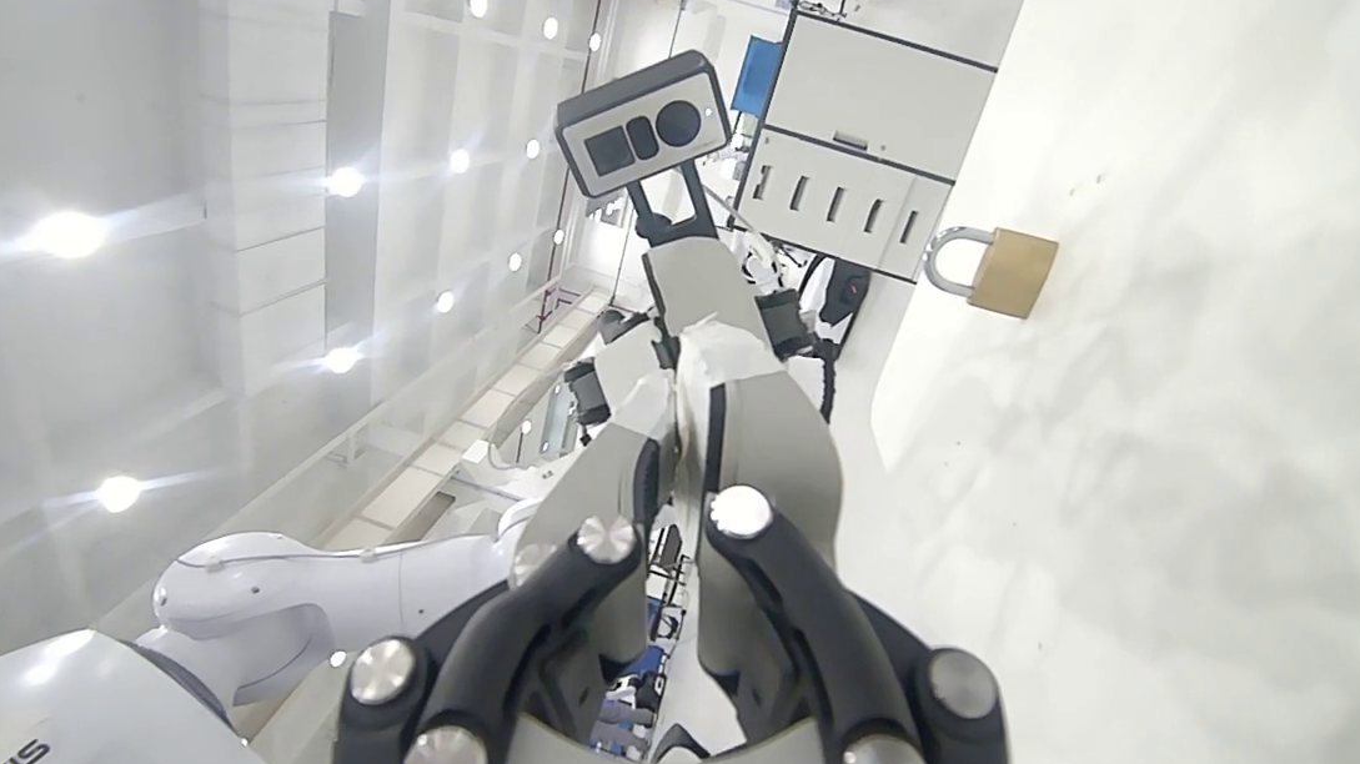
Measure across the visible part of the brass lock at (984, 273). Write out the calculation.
Actual size: about 4.4 cm
Endpoints: (976, 306), (997, 228)
Size in pixels = sqrt((997 - 976)^2 + (306 - 228)^2) = 81 px
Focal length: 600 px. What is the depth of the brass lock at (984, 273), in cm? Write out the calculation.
Depth = focal length * actual size / size in pixels = 600 * 4.4 / 81 = 32.6 cm
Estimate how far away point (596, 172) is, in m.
0.246
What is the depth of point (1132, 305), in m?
0.241
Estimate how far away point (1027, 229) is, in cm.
35.5
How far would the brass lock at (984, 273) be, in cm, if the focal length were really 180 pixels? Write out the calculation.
Depth = focal length * actual size / size in pixels = 180 * 4.4 / 81 = 9.8 cm
